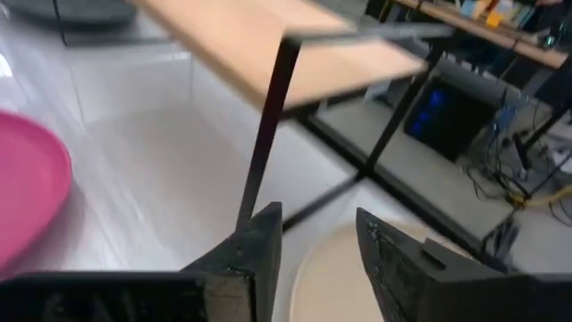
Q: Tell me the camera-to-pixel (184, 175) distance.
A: 27.7 cm.
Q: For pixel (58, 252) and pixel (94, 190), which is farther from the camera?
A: Pixel (94, 190).
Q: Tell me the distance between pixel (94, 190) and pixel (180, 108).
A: 14.5 cm.
